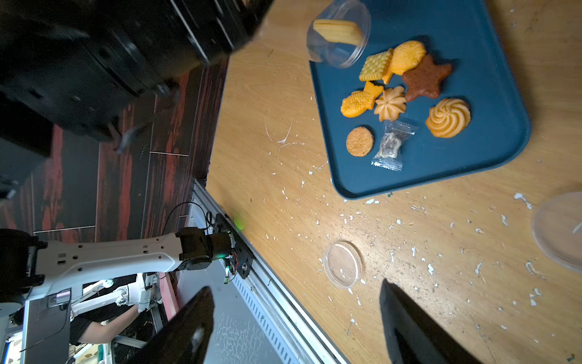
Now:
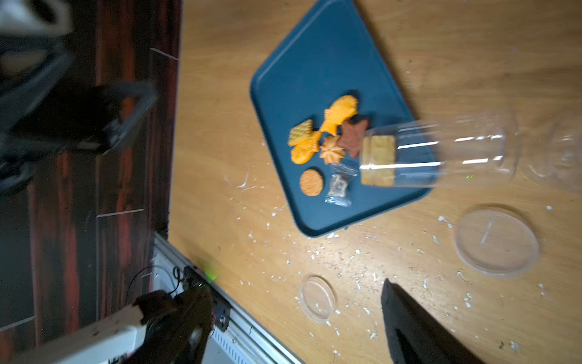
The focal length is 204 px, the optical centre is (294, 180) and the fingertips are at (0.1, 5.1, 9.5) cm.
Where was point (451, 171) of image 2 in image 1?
[548, 139]
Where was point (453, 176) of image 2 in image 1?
[548, 145]
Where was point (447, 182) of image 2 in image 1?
[537, 152]
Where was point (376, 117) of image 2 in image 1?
[460, 65]
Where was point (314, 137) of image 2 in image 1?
[371, 90]
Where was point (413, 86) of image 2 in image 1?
[517, 29]
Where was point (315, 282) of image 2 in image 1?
[344, 247]
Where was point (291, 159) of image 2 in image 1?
[341, 111]
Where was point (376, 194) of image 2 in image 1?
[435, 159]
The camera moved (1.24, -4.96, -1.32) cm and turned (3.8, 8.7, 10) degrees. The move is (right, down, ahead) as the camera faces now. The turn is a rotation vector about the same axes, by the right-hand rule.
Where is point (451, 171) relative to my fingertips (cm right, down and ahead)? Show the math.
In image 1: (548, 139)
Lens distortion: small
With the camera's turn undone = (548, 139) rotated by (-3.8, -8.7, -10) degrees = (471, 124)
Disparity in y = 124 - 171 = -47 px
Pixels from centre = 124 - 180 = -56 px
Depth = (focal length * move down - pixels from centre * move ahead) / disparity = (204 * (-4.96) - (-56) * (-1.32)) / (-47) = (-1011.84 - 73.92) / (-47) = -1085.76 / (-47) = 23.1 cm
Right of the camera = (x - centre x) * depth / focal length = (451 - 294) * 23.1 / 204 = 17.8 cm
Down from the camera = (y - centre y) * depth / focal length = (171 - 180) * 23.1 / 204 = -1.0 cm
Offset = (right, down, depth) - fingertips = (17.8, -1.0, 23.1) - (0.1, 5.1, 9.5) = (17.7, -6.1, 13.6) cm
Is that point where the fingertips would close? no
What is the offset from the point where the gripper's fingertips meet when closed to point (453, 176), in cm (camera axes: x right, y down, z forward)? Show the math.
In image 1: (548, 145)
Lens distortion: small
With the camera's turn undone = (548, 145) rotated by (-3.8, -8.7, -10) degrees = (472, 129)
Disparity in y = 129 - 176 = -47 px
Pixels from centre = 129 - 180 = -51 px
Depth = (focal length * move down - pixels from centre * move ahead) / disparity = (204 * (-4.96) - (-51) * (-1.32)) / (-47) = (-1011.84 - 67.32) / (-47) = -1079.16 / (-47) = 23.0 cm
Right of the camera = (x - centre x) * depth / focal length = (453 - 294) * 23.0 / 204 = 17.9 cm
Down from the camera = (y - centre y) * depth / focal length = (176 - 180) * 23.0 / 204 = -0.5 cm
Offset = (right, down, depth) - fingertips = (17.9, -0.5, 23.0) - (0.1, 5.1, 9.5) = (17.8, -5.6, 13.5) cm
Is that point where the fingertips would close? no
